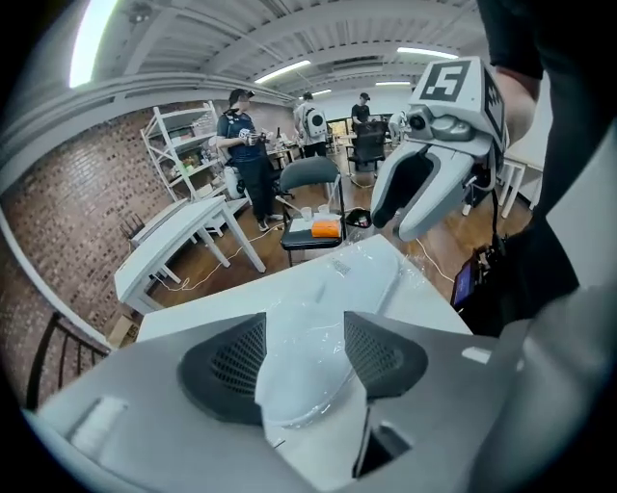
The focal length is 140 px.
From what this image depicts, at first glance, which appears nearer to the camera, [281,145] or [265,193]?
[265,193]

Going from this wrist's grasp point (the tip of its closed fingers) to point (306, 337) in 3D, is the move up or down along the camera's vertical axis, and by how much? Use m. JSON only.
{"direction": "down", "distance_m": 0.047}

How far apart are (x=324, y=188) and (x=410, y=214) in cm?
220.3

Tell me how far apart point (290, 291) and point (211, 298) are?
136mm

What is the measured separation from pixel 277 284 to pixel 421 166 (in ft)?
0.776

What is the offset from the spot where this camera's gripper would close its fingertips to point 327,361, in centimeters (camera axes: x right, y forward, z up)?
(1.0, 0.8, -6.0)

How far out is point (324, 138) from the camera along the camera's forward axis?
7.223ft

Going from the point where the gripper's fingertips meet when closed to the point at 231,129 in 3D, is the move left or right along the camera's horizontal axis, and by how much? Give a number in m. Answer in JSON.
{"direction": "left", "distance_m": 0.727}

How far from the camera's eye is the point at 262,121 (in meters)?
3.384

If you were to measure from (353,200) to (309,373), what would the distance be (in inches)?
82.30

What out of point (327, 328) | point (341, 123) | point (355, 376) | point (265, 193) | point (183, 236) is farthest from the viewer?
point (341, 123)

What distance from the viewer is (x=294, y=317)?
16.0 cm

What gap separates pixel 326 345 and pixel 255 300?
11.1 centimetres

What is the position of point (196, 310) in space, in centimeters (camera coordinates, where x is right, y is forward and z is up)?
(-18.1, 19.0, -10.8)

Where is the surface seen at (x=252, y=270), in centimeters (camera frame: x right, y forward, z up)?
(-53.1, 132.0, -24.8)

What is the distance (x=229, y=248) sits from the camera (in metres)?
1.664

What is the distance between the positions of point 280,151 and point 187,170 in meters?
1.910

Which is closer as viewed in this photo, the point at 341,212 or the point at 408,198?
the point at 408,198

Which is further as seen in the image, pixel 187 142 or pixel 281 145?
pixel 281 145

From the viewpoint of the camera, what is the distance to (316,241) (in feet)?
2.720

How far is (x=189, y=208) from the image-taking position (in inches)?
34.18

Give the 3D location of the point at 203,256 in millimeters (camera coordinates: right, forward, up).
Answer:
(-1363, 1672, -166)

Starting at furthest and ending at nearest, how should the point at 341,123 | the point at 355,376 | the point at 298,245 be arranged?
the point at 341,123
the point at 298,245
the point at 355,376

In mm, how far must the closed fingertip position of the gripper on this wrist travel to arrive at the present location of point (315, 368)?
66

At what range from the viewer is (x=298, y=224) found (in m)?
0.998

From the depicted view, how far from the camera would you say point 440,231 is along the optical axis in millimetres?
1201

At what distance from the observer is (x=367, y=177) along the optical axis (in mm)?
2555
